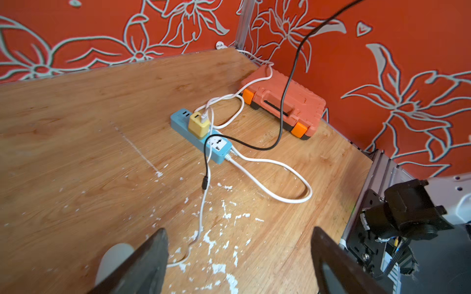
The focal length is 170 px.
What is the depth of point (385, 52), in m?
0.491
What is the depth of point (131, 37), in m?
0.501
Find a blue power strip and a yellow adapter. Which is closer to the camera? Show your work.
Blue power strip: pixel (221, 145), depth: about 38.3 cm
Yellow adapter: pixel (198, 128), depth: about 34.8 cm
Compare the depths: 34.8 < 38.3
Closer to the camera: yellow adapter
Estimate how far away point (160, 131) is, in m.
0.399
